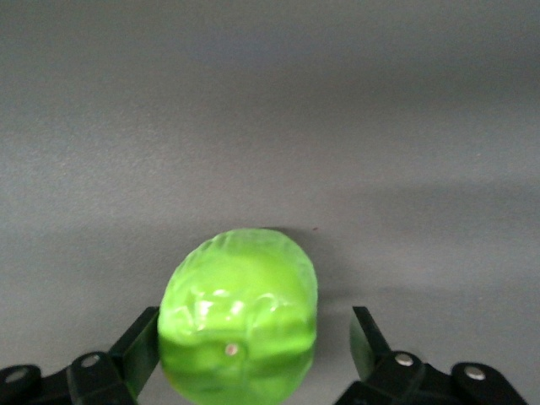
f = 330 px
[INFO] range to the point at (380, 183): 17.5 cm.
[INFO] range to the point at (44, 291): 18.2 cm.
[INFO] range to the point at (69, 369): 10.4 cm.
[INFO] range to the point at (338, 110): 17.3 cm.
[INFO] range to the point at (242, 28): 17.1 cm.
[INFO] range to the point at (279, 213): 17.7 cm.
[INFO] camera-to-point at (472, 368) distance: 9.7 cm.
